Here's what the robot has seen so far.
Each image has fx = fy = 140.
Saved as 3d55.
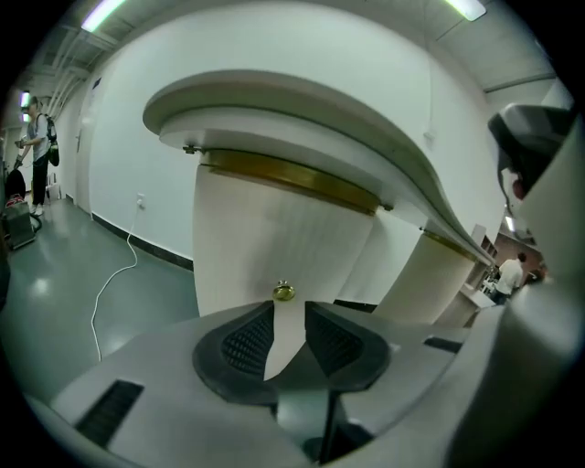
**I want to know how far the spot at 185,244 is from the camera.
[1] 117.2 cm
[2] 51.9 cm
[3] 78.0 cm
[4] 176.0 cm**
3

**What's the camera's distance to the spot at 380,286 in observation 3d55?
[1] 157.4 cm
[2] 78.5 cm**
2

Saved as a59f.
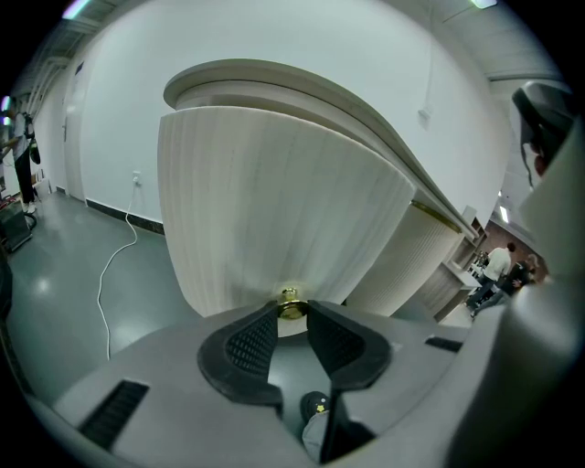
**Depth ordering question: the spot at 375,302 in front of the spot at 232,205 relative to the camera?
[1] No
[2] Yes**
1

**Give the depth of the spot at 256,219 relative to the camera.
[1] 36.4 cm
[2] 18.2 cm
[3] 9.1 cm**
3

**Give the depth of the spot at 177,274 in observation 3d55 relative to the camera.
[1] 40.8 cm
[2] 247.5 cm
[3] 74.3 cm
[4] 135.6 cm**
3

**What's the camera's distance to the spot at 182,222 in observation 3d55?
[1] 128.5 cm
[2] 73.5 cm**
2

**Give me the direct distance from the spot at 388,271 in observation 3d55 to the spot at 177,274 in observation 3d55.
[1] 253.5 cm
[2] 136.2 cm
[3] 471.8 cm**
2

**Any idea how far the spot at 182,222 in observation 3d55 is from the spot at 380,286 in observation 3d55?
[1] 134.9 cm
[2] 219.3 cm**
1

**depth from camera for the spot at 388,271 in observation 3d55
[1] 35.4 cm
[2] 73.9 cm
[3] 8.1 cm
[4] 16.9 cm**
2

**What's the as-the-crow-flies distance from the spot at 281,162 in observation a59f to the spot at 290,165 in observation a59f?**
0.6 cm

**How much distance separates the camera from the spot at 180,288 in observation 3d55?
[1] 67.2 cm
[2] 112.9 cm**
1

